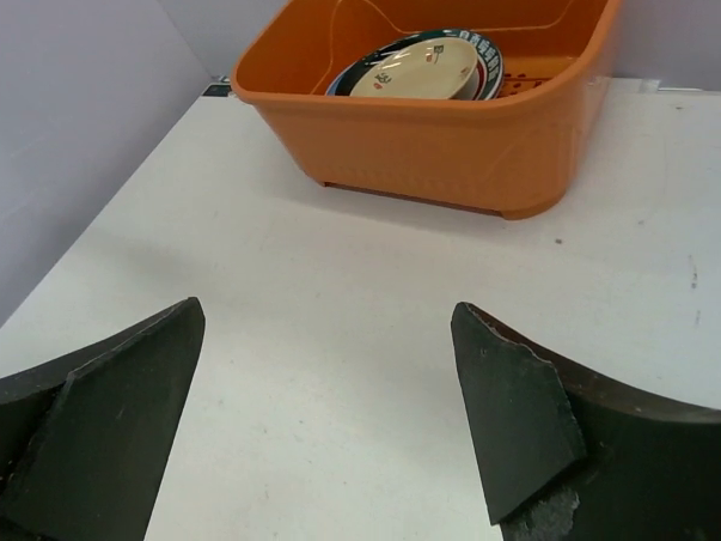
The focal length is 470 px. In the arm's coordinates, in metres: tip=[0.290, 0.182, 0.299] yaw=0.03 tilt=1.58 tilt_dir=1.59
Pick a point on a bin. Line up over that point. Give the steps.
Bin: pixel (441, 134)
Where the gripper would land: (470, 504)
Error right in the picture ≈ 0.042 m, ignoring height (the point only appears left of the landing spot because of the viewpoint)
Error up in the picture ≈ 0.255 m
Picture right, in the arm's axes = (cos(yaw), sin(yaw)) = (cos(0.03), sin(0.03)) = (1.000, 0.030)
Picture up, in the arm's axes = (-sin(yaw), cos(yaw)) = (-0.030, 1.000)
Move = error right * picture right + error up * picture up = 0.042 * (1.000, 0.030) + 0.255 * (-0.030, 1.000) = (0.034, 0.256) m
Target = tip + move = (0.290, 0.182) + (0.034, 0.256) = (0.324, 0.438) m
Distance to move = sqrt(0.034^2 + 0.256^2) = 0.258 m
Lined up before moving (within 0.02 m)? 0.258 >= 0.02, so no
